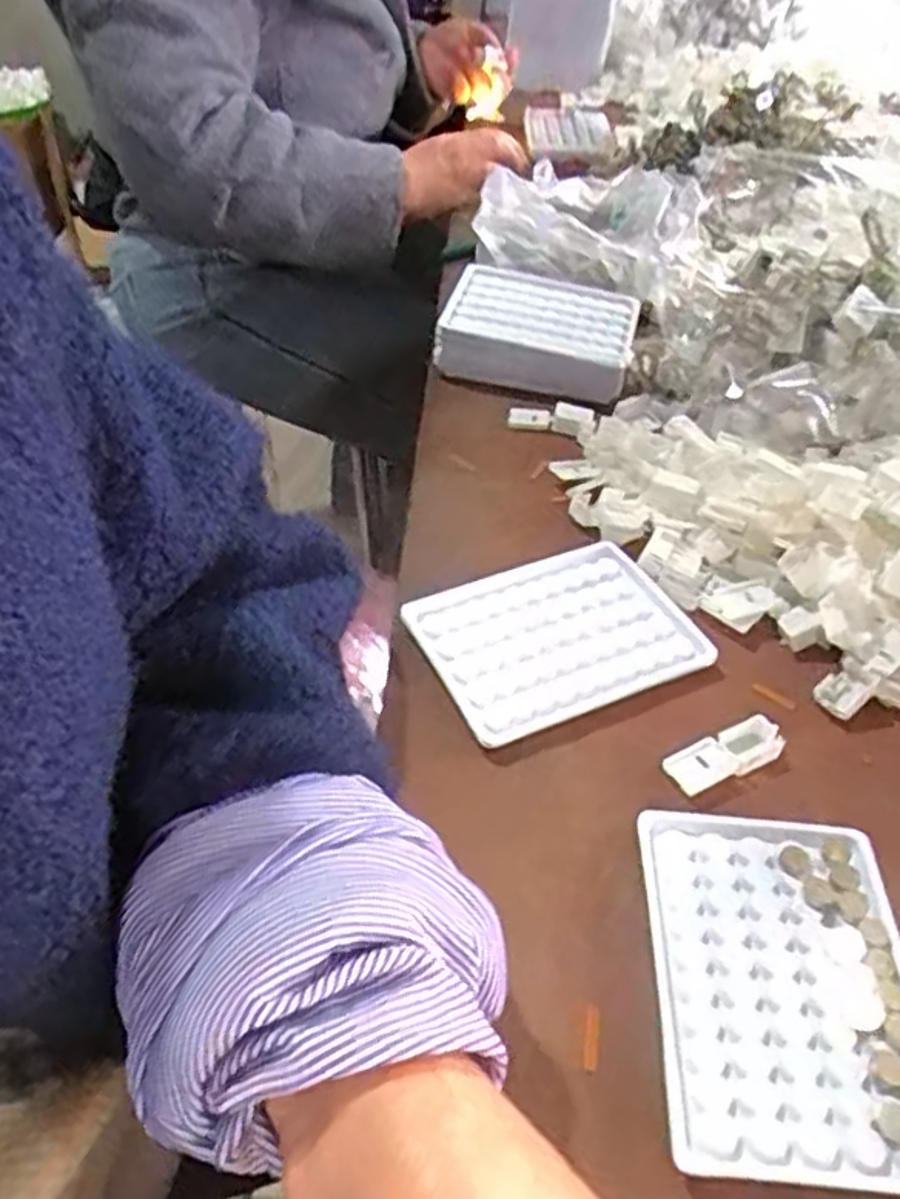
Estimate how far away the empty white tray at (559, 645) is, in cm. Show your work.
Opposite edges: (439, 681), (664, 593)
True size ≈ 12.2 cm
Apparent size = √((664 - 439)² + (681 - 593)²) = 242 px
Focal length ≈ 880 px
Depth = focal length · true size / apparent size = 880 · 12.2 / 242 = 44.4 cm
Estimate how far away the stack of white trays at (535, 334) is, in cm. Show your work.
Opposite edges: (439, 316), (632, 354)
True size ≈ 14.4 cm
Apparent size = √((632 - 439)² + (354 - 316)²) = 197 px
Depth = focal length · true size / apparent size = 880 · 14.4 / 197 = 64.3 cm
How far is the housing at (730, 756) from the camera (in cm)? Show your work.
Opposite edges: (670, 779), (779, 731)
True size ≈ 5.4 cm
Apparent size = √((779 - 670)² + (779 - 731)²) = 119 px
Depth = focal length · true size / apparent size = 880 · 5.4 / 119 = 39.9 cm
